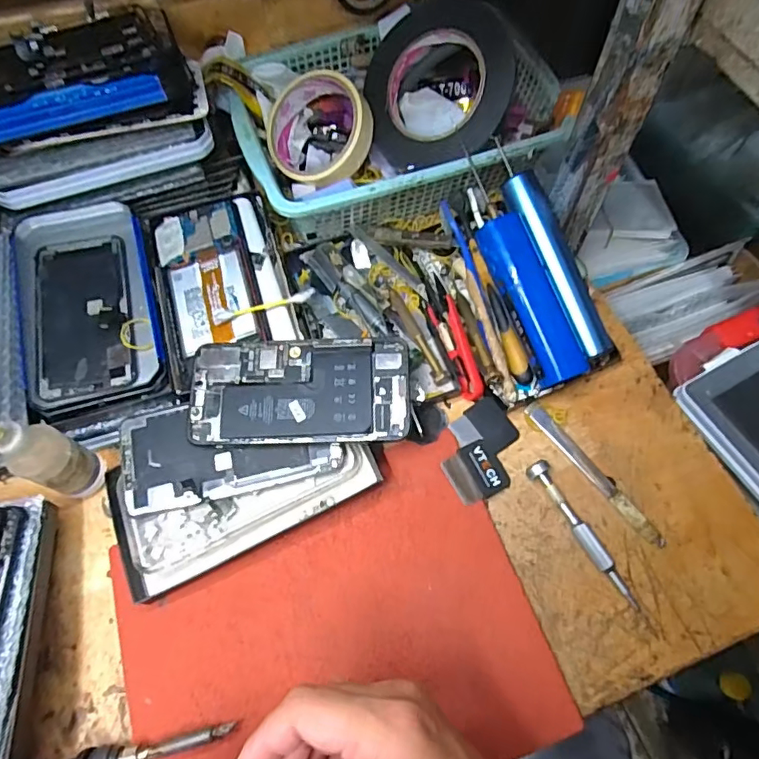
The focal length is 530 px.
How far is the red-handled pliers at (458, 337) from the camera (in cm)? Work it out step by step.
Opposite edges: (428, 278), (475, 401)
True span across the line of sight ≈ 10.4 cm
Apparent span = √((475 − 428)² + (401 − 278)²) = 132 px
Distance from the camera = focal length × true span ÷ apparent span = 530 × 10.4 ÷ 132 = 41.8 cm
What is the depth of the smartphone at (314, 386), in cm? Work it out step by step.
Opposite edges: (189, 395), (410, 390)
True span across the line of sight ≈ 15.8 cm
Apparent span = √((410 − 189)² + (395 − 390)²) = 221 px
Distance from the camera = focal length × true span ÷ apparent span = 530 × 15.8 ÷ 221 = 37.9 cm
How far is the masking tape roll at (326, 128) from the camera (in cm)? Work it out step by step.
Opposite edges: (319, 69), (319, 188)
True span across the line of sight ≈ 10.3 cm
Apparent span = 188 − 69 = 119 px
Distance from the camera = focal length × true span ÷ apparent span = 530 × 10.3 ÷ 119 = 45.9 cm
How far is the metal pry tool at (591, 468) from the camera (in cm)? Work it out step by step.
Opposite edges: (528, 405), (662, 545)
True span across the line of sight ≈ 14.2 cm
Apparent span = √((662 − 528)² + (545 − 405)²) = 194 px
Distance from the camera = focal length × true span ÷ apparent span = 530 × 14.2 ÷ 194 = 38.8 cm
